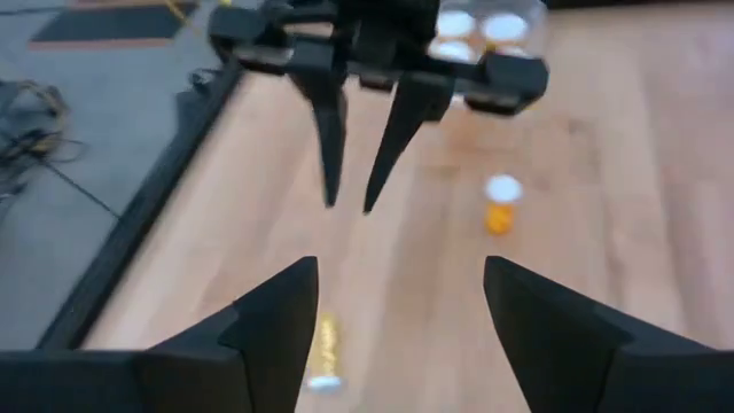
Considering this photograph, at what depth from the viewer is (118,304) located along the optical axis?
0.398 metres

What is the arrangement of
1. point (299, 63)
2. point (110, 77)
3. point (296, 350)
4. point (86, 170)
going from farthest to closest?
1. point (110, 77)
2. point (86, 170)
3. point (299, 63)
4. point (296, 350)

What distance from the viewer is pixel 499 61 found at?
185mm

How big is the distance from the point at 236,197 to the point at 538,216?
0.333m

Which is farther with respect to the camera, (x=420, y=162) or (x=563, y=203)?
(x=420, y=162)

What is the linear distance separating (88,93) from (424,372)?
2871 millimetres

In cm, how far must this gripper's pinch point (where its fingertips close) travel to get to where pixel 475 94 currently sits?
13.3

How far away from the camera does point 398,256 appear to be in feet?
1.181

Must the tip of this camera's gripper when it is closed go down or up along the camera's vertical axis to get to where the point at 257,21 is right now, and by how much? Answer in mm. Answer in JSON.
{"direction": "up", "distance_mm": 116}

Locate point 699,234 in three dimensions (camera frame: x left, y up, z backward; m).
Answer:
(-0.278, -0.020, -0.311)

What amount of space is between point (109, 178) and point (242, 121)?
5.813 ft

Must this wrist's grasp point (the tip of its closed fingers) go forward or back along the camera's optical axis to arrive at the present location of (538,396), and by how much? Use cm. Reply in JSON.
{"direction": "back", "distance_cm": 2.9}

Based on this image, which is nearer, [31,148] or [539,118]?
[539,118]

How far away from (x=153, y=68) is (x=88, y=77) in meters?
0.513

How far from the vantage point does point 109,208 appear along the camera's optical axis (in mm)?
1729

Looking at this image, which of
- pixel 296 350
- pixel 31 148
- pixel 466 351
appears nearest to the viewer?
pixel 296 350

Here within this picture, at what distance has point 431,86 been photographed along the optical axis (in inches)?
7.53

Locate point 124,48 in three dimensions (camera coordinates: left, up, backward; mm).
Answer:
(1702, 1124, -2548)

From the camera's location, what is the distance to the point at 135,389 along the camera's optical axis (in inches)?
1.44

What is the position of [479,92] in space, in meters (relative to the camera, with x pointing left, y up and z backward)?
(-0.059, 0.064, -0.199)

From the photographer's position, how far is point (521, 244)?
1.116ft

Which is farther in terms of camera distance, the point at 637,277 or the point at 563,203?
the point at 563,203

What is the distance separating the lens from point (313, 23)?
0.655 ft

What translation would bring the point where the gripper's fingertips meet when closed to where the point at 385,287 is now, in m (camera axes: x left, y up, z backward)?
(-0.005, -0.052, -0.236)

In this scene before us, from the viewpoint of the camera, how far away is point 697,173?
339mm

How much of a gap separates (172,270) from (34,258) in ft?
6.139

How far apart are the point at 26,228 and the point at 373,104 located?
7.167 ft
